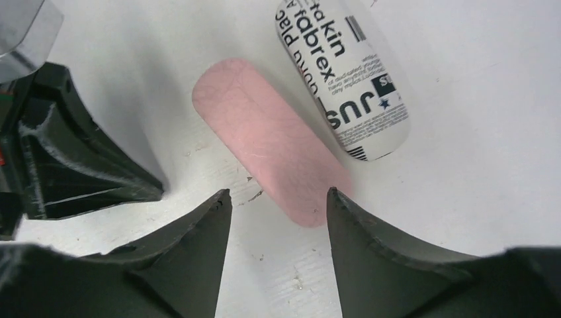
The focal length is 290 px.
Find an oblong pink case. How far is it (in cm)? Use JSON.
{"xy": [265, 135], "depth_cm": 23.8}
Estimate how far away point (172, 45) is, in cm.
26.6
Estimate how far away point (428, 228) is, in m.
0.254
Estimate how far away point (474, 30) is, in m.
0.266
